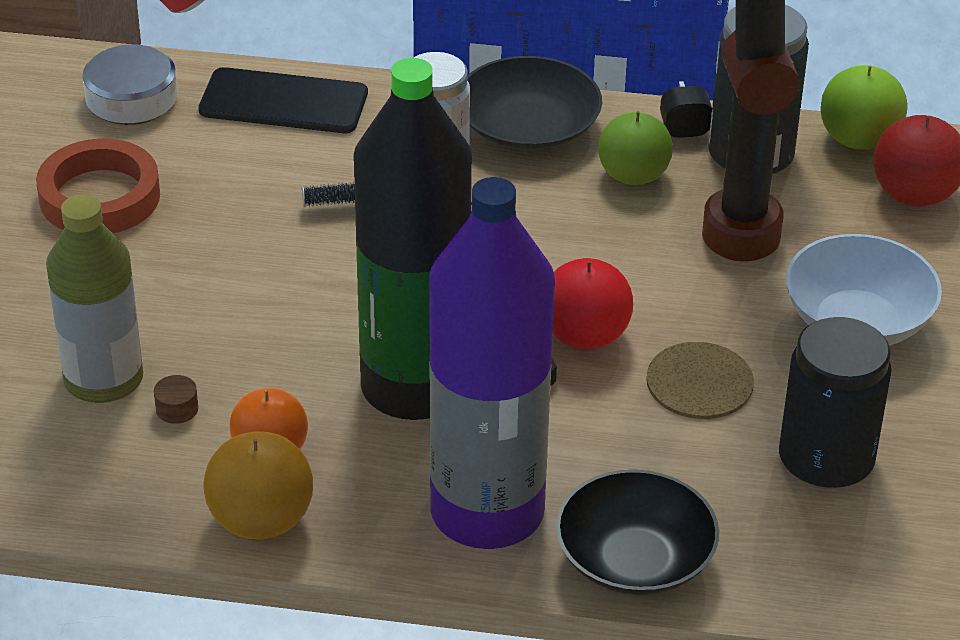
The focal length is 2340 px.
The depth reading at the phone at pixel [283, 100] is 2.16 m.
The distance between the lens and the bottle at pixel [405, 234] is 1.74 m.
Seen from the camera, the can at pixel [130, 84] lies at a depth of 2.13 m.
